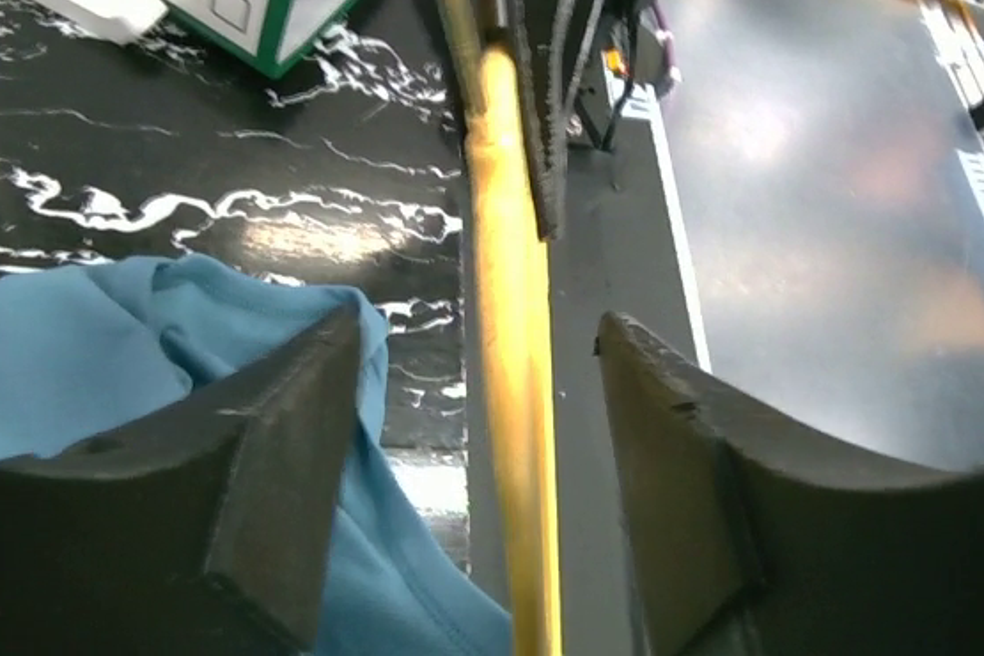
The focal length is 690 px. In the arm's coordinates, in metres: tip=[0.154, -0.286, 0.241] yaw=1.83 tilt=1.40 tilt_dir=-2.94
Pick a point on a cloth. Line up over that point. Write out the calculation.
Cloth: at (68, 353)
Spot straight below the gripper: (481, 326)
Gap right in the image ≈ -0.124 m
Gap up in the image ≈ 0.043 m (measured in the arm's xy plane; from this camera angle, the point appears below the landing spot)
Image right, in the arm's axes = (cos(yaw), sin(yaw)) = (cos(1.83), sin(1.83)) = (-0.256, 0.967)
Image up, in the arm's axes = (-sin(yaw), cos(yaw)) = (-0.967, -0.256)
Move = gap right × image right + gap up × image up = -0.124 × (-0.256, 0.967) + 0.043 × (-0.967, -0.256) = (-0.010, -0.131) m
Goal = tip + move = (0.154, -0.286) + (-0.010, -0.131) = (0.144, -0.417) m
Length of the move = √((-0.010)² + (-0.131)²) = 0.131 m
Lined up before the move (within 0.02 m)? 0.131 ≥ 0.02, so no
